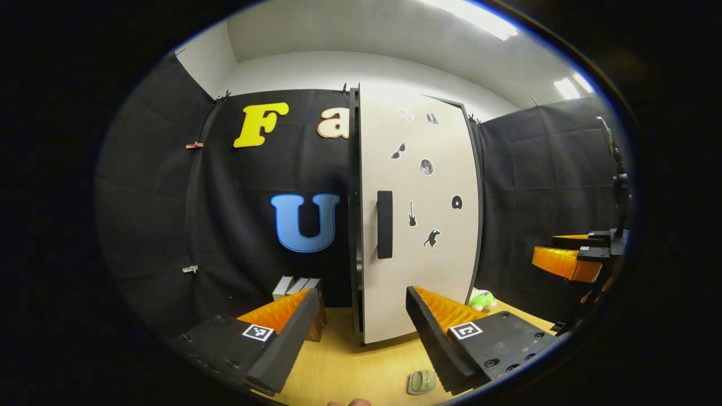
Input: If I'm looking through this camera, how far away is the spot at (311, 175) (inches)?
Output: 32.7
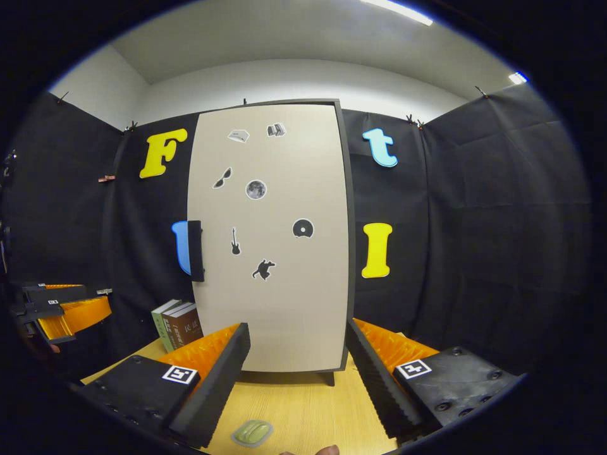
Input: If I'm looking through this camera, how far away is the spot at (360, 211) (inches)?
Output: 35.9
